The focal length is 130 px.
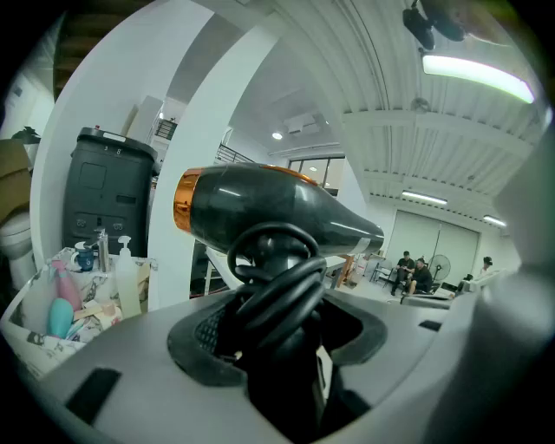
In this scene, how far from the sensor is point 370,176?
3.12 metres

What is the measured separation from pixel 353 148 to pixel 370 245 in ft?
9.47

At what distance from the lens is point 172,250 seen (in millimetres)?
498

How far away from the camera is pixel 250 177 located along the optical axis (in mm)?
92

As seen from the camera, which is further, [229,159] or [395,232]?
[229,159]

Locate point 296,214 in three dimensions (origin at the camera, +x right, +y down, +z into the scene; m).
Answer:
(0.014, -0.006, 0.096)

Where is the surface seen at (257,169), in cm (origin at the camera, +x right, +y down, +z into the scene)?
(-1.5, -4.1, 9.5)

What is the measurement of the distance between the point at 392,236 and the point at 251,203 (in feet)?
18.73

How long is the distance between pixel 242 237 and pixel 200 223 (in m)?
0.04

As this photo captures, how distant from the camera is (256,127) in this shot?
5783mm

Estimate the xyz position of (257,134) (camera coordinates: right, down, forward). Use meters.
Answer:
(-1.011, -4.691, 6.151)

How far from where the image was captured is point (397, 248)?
3671 millimetres

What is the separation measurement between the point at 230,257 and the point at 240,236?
0.02m

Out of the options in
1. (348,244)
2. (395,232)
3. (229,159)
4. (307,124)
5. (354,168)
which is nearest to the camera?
(348,244)

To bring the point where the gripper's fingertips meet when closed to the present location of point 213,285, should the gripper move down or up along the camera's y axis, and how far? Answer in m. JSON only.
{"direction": "down", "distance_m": 0.467}

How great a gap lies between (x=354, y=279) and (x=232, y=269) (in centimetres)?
395.9

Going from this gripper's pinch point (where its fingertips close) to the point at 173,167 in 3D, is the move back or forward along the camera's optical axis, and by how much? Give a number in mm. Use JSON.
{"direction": "forward", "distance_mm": 326}

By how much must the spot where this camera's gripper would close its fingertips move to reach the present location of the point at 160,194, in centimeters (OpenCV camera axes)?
(-47.9, -16.8, 31.3)

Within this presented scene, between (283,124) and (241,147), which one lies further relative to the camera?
(241,147)

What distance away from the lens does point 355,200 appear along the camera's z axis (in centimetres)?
479.0

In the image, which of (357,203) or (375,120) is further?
(357,203)

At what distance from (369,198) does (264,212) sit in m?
5.80

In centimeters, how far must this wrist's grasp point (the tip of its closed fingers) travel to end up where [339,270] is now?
199.3

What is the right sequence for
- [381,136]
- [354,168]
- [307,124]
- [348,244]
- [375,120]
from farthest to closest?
[307,124] → [354,168] → [381,136] → [375,120] → [348,244]

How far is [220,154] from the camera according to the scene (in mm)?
5619

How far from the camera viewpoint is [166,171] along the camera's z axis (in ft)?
1.38

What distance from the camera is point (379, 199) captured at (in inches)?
168.12
